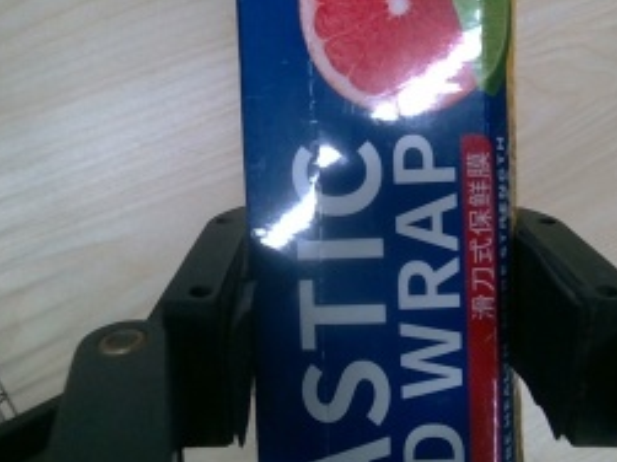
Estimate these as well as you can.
Work out how far pixel [6, 345] is from the camera's viewpoint. -> About 23.5 centimetres
Quick one: depth of pixel [406, 246]? -> About 8.2 centimetres
Q: distance between pixel [583, 87] and pixel [222, 190]? -> About 18.8 centimetres
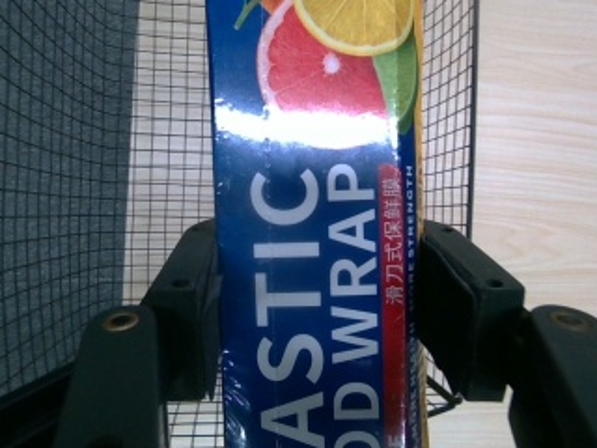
Work out how far pixel [269, 34] is from the camera's viewpoint. -> About 8.1 centimetres
Quick one: depth of pixel [491, 114]? -> About 39.1 centimetres
Q: distance between pixel [269, 34] and pixel [146, 178]? -> About 29.5 centimetres
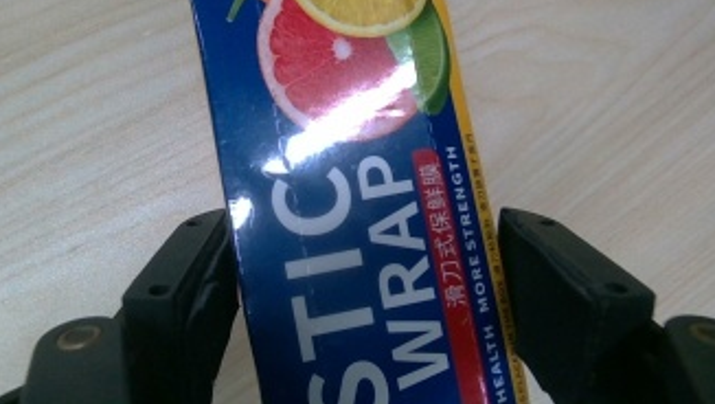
Work out how far pixel [178, 14] is from the camera's viewpoint. -> About 13.4 centimetres
Quick one: depth of pixel [672, 27]? -> About 17.8 centimetres
Q: distance between pixel [216, 205] and pixel [595, 203]? -> About 12.2 centimetres
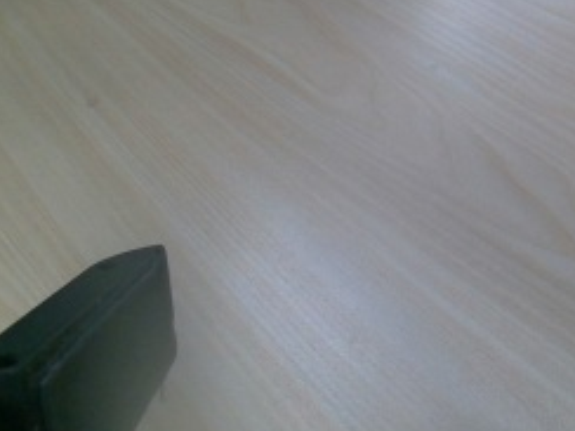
Work out how far pixel [126, 64] is from the camera's viewpoint. -> About 27.0 centimetres
Quick one: depth of pixel [78, 347]? -> About 6.9 centimetres
Q: distance between pixel [404, 227] and pixel [507, 359]? -> About 6.1 centimetres
